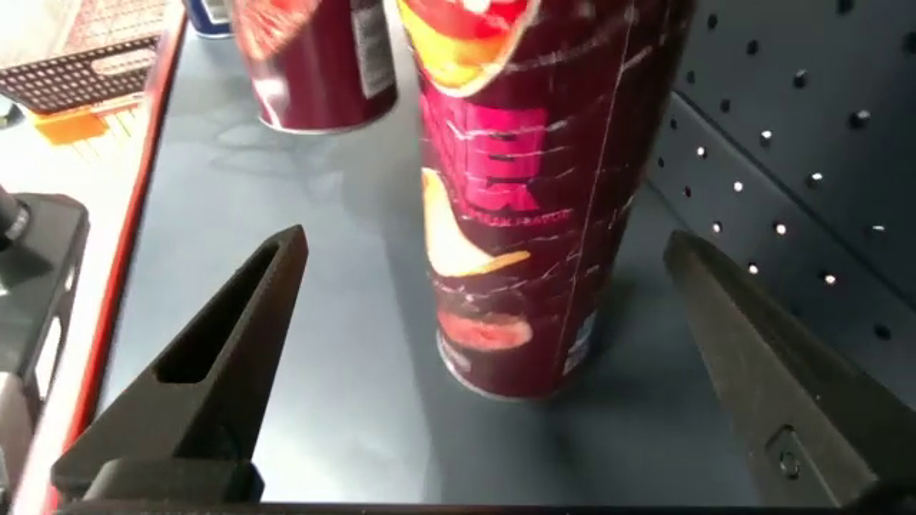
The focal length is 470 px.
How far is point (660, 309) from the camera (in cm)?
24.4
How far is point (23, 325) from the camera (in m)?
0.383
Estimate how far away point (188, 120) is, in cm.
35.2
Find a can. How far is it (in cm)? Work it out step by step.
Position in the image: (312, 42)
Edges: (248, 66), (392, 66)
Size in pixels = 392 − 248 = 144 px
Physical size ≈ 6.2 cm
Depth = focal length × physical size / size in pixels = 470 × 6.2 / 144 = 20.2 cm
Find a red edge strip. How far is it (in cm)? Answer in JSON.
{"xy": [173, 35], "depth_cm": 43.3}
